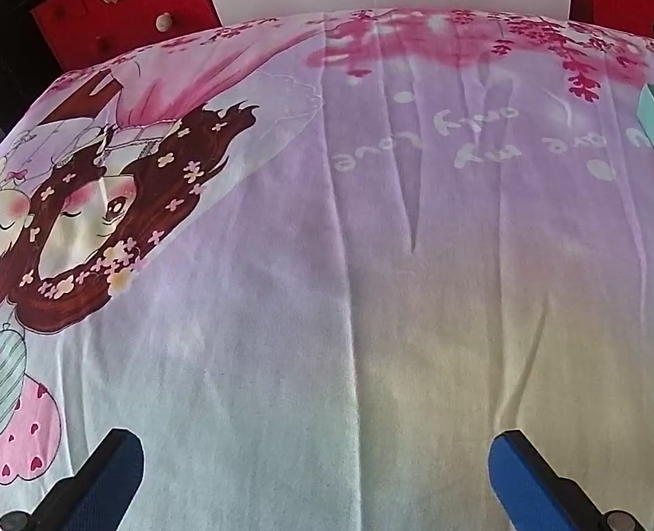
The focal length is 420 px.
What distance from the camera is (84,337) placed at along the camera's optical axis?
0.632 feet

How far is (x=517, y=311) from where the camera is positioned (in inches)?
6.39

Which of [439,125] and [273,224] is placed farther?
[439,125]

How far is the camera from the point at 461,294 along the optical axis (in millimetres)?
171

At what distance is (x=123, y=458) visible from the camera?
9.0cm

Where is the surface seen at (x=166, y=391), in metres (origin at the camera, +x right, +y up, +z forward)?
(-0.070, -0.053, 0.167)

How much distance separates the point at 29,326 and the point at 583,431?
0.946ft

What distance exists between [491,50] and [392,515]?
1.089 ft

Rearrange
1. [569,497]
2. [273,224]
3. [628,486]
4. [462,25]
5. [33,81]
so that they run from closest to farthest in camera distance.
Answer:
[569,497] → [628,486] → [273,224] → [462,25] → [33,81]

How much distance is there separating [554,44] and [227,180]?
30.0 cm

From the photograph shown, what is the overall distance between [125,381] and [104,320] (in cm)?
4.1

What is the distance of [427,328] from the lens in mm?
165

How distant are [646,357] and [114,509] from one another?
198 mm

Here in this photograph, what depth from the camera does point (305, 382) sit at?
0.526ft

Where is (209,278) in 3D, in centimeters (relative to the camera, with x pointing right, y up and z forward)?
(-5.6, -0.6, 19.8)

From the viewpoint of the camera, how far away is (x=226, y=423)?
155 millimetres

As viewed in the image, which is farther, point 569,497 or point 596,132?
point 596,132

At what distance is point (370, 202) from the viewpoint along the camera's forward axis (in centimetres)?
21.1

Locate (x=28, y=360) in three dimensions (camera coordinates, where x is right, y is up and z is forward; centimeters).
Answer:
(-17.0, -4.9, 19.2)

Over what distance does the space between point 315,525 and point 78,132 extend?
1.192 ft

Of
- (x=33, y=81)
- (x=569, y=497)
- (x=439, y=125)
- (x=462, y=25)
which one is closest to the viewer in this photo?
(x=569, y=497)

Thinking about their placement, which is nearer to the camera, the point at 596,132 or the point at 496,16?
the point at 596,132

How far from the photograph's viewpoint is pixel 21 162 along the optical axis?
304 millimetres
